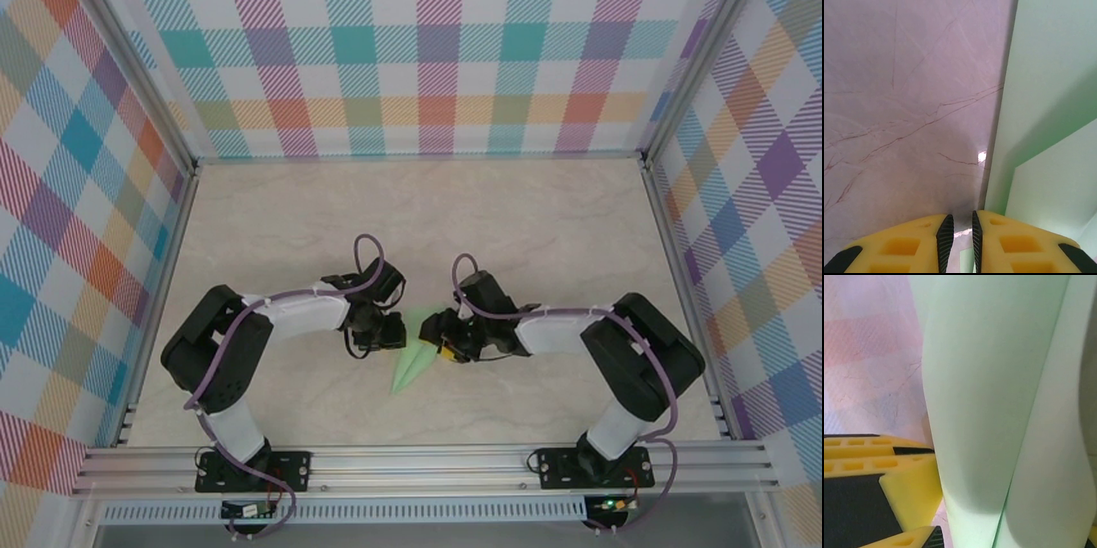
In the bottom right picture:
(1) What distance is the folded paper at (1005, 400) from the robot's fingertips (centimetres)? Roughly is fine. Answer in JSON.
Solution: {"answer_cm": 5}
